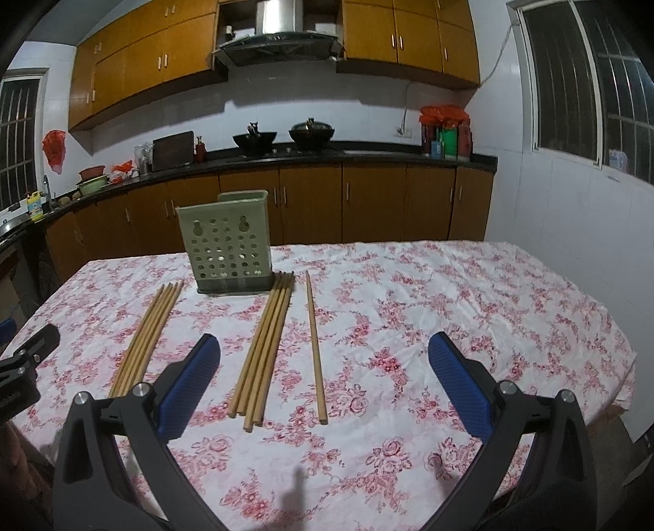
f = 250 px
Give the depth of the spot at pixel (463, 385) relative to the camera. Answer: 3.0 in from the camera.
Depth reading at the spot at pixel (355, 149)? Answer: Depth: 74.0 in.
From the camera's viewpoint, is the spot at pixel (377, 221) closer in than the spot at pixel (303, 399)? Answer: no
Estimate the distance between the camera and the spot at pixel (263, 110). Answer: The camera is 65.7 in from the spot at pixel (263, 110).
How far off is the spot at pixel (461, 330) from whoever took this picture? Answer: The depth is 11.2 in.
